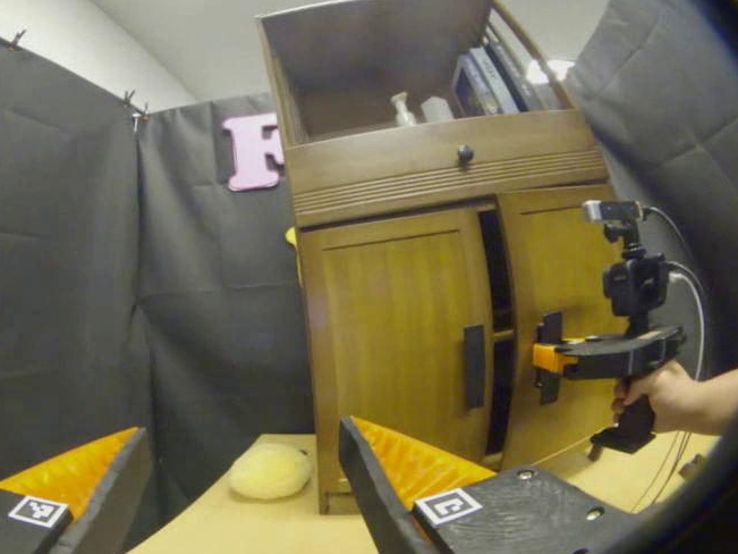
Quick one: depth of the spot at pixel <339, 179> in centimetres? Reply in plain English.
In this image, the depth of the spot at pixel <339, 179> is roughly 51.7cm.
i need the depth for the spot at pixel <540, 242>
Measure in centimetres. Reply in plain English.
The depth of the spot at pixel <540, 242> is 42.5cm.
How far off is the spot at pixel <248, 316> from the spot at pixel <339, 179> in centimetres? Reply in plain English.
Measured point to point, the spot at pixel <339, 179> and the spot at pixel <248, 316> are 70.1cm apart.
Q: distance between the spot at pixel <87, 500> and the spot at pixel <539, 196> in centimetres? Reply in plain English.
The segment joining the spot at pixel <87, 500> and the spot at pixel <539, 196> has a length of 50.7cm.
checking depth order, the spot at pixel <331, 453> or the spot at pixel <248, 316> nearer the camera? Reply in plain English.
Out of the spot at pixel <331, 453> and the spot at pixel <248, 316>, closest to the camera is the spot at pixel <331, 453>.
Which is nearest the camera out of the spot at pixel <539, 196> and the spot at pixel <87, 500>? Reply in plain English.
From the camera's viewpoint, the closer of the spot at pixel <539, 196> and the spot at pixel <87, 500> is the spot at pixel <87, 500>.
Kindly provide the distance between the spot at pixel <540, 242> and the spot at pixel <506, 63>. Measure in centimetres. Reply in plain English.
The spot at pixel <540, 242> and the spot at pixel <506, 63> sit about 40.3cm from each other.
